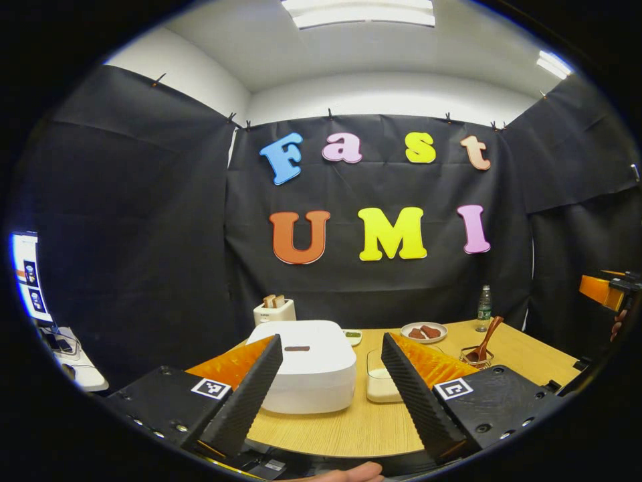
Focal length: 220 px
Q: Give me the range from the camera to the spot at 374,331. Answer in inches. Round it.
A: around 32 inches
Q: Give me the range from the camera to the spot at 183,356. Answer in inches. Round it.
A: around 27 inches
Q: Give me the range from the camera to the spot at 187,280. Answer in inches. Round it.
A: around 33 inches
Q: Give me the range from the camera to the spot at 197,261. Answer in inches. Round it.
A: around 35 inches
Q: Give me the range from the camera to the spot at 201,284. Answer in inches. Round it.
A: around 35 inches
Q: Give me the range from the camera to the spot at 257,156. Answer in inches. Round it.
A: around 46 inches
